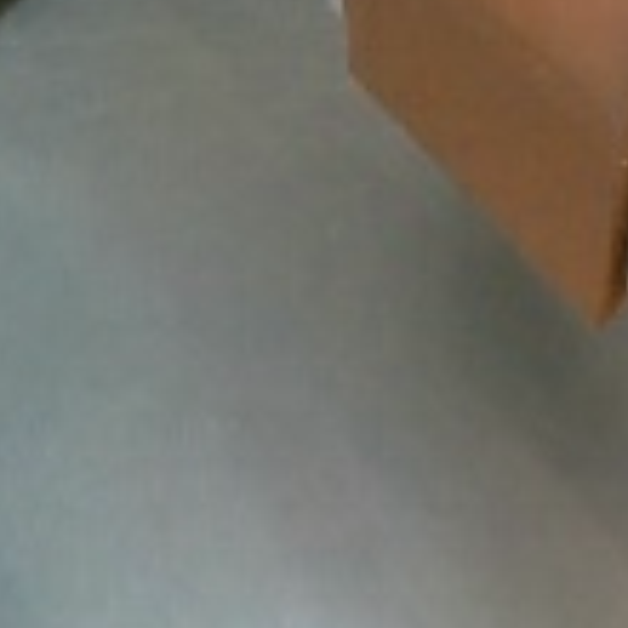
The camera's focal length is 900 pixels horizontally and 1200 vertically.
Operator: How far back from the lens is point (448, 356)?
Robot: About 22.2 centimetres.
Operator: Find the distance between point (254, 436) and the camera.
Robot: About 22.1 centimetres.
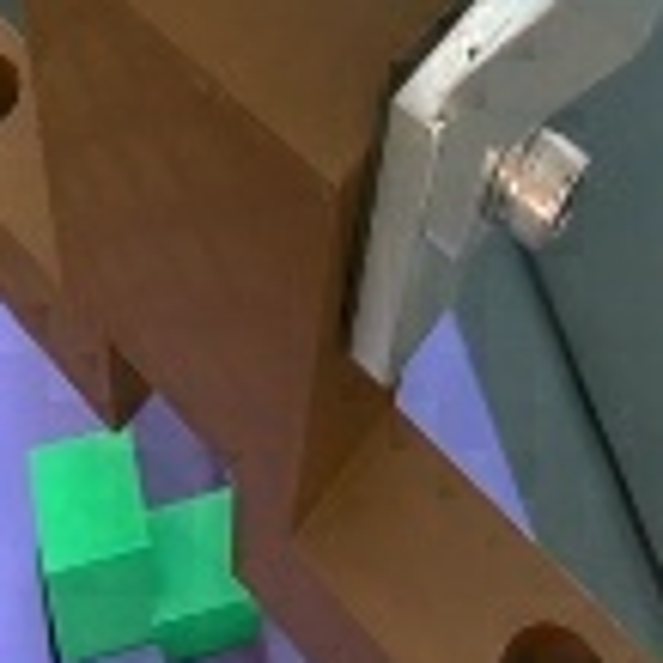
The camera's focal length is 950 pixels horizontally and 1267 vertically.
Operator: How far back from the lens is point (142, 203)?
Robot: About 14.5 centimetres.
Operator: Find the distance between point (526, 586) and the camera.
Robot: About 17.3 centimetres.
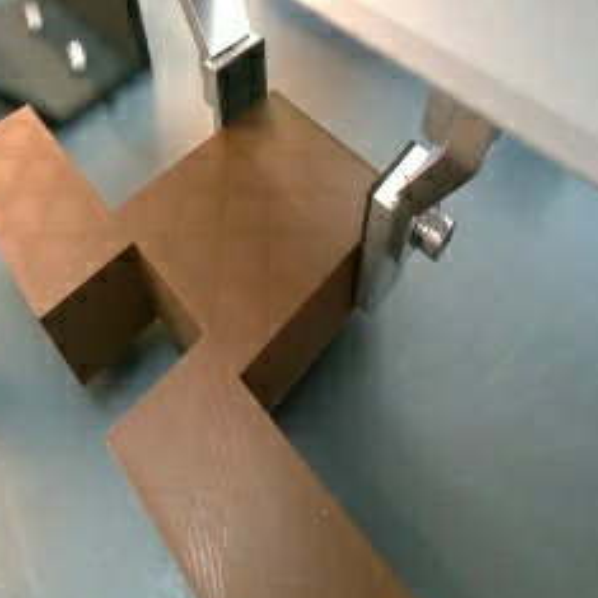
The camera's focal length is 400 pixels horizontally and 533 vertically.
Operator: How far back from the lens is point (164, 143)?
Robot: About 20.0 centimetres.
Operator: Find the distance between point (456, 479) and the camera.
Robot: About 12.9 centimetres.
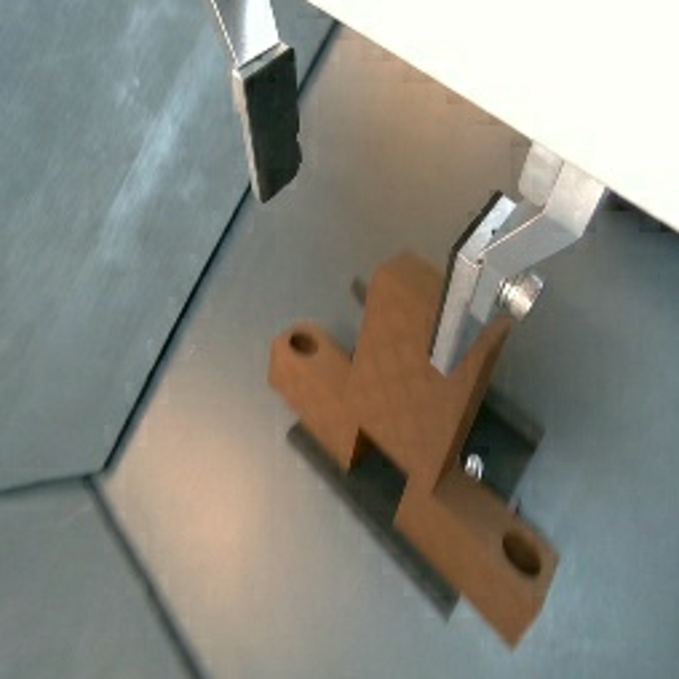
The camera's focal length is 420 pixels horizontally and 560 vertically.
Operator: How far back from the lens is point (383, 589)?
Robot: About 25.9 centimetres.
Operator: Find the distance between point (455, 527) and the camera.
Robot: About 20.7 centimetres.
